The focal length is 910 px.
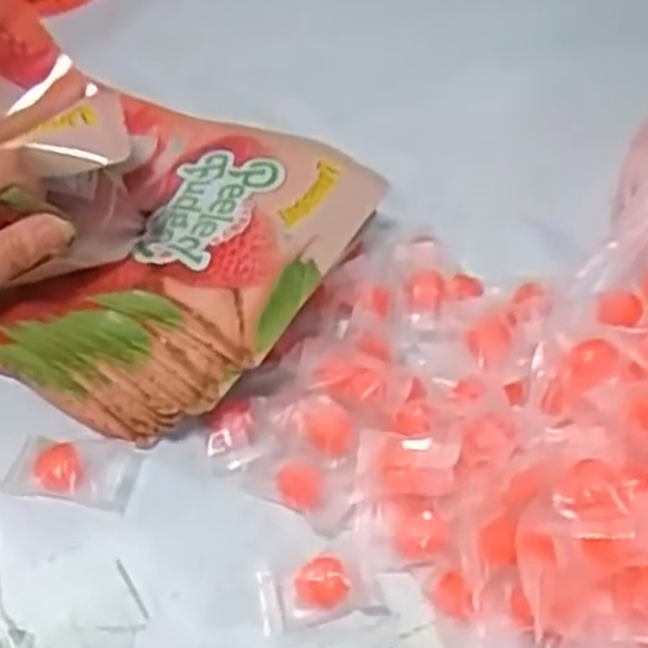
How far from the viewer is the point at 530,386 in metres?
0.44

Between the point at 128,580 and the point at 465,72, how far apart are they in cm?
93.0

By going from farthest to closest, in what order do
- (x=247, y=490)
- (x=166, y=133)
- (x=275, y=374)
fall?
(x=166, y=133)
(x=275, y=374)
(x=247, y=490)

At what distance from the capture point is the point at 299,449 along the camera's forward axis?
413 millimetres

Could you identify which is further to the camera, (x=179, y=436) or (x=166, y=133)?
(x=166, y=133)

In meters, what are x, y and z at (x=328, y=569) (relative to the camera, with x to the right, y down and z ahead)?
(0.002, 0.100, 0.366)

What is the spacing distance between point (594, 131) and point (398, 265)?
2.596 feet

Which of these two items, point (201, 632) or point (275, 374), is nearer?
point (201, 632)

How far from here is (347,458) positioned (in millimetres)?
405

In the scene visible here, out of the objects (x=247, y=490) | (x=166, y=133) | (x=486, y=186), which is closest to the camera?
(x=247, y=490)

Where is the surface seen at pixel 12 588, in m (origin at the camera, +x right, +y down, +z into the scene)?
(-0.129, 0.109, 0.357)

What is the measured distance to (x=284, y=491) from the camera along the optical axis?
15.90 inches

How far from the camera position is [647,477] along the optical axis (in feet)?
1.19

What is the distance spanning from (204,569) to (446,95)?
3.016 ft

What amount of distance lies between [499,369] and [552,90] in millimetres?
763

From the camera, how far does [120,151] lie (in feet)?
1.36

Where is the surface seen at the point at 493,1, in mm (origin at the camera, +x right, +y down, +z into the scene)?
(179, -346, 1058)

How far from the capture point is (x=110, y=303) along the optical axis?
41.9 centimetres

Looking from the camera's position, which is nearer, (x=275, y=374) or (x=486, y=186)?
(x=275, y=374)

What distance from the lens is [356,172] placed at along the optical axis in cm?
48.8

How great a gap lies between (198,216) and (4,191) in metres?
0.10

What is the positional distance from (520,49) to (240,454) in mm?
818

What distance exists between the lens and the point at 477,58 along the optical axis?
3.690 ft
